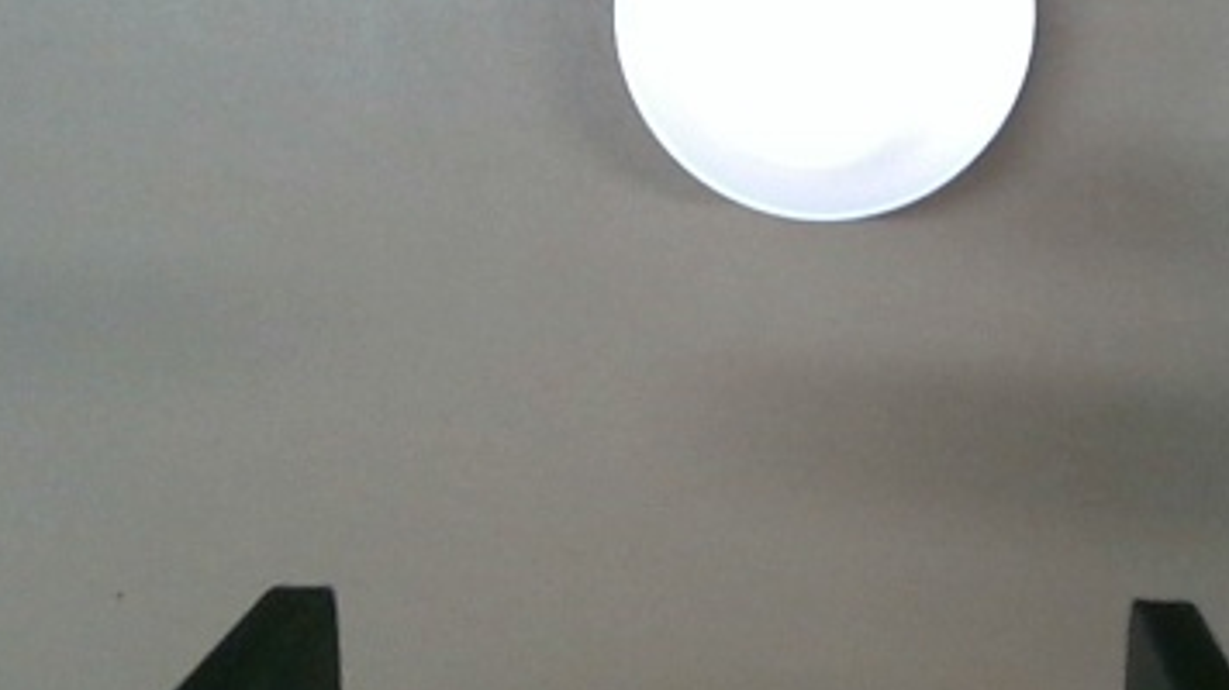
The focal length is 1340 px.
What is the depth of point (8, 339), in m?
0.427
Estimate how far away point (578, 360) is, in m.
0.428
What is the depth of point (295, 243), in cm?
42.5
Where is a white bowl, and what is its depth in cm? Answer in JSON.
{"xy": [826, 1], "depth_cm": 41.0}
